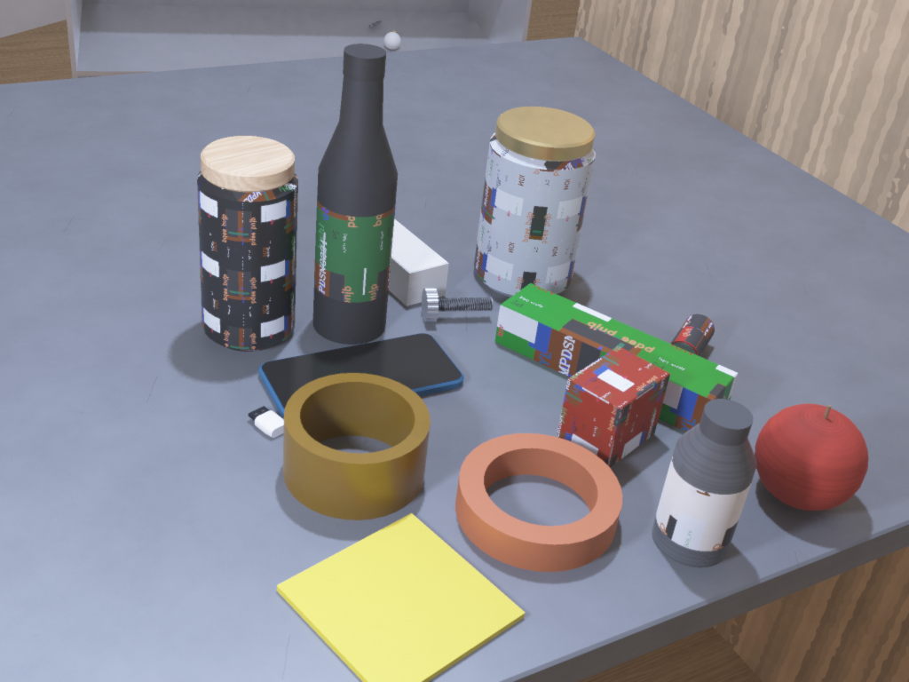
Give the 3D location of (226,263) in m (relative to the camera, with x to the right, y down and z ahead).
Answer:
(-0.167, -0.057, 0.792)

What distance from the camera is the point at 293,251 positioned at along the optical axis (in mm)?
816

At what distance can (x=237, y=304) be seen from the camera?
31.91 inches

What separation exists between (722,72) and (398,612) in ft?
3.064

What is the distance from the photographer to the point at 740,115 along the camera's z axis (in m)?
1.325

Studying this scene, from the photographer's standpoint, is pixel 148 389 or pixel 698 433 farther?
pixel 148 389

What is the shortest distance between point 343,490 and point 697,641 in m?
1.017

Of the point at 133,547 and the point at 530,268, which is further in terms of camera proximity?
the point at 530,268

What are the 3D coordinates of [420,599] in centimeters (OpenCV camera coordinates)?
(-2.0, 15.4, 64.3)

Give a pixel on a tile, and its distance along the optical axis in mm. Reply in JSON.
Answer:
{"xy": [399, 604], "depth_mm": 639}

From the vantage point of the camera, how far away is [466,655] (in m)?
0.618

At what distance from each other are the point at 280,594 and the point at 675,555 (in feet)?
0.829

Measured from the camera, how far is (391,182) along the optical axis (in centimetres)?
80.2

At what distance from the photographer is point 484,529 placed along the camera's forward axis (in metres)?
0.680

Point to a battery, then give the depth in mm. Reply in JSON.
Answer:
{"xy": [694, 334], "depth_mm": 882}

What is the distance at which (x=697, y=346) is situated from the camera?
2.867 ft

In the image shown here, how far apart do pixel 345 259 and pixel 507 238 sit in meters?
0.161

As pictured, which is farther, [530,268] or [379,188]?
[530,268]

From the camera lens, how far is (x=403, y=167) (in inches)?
45.22
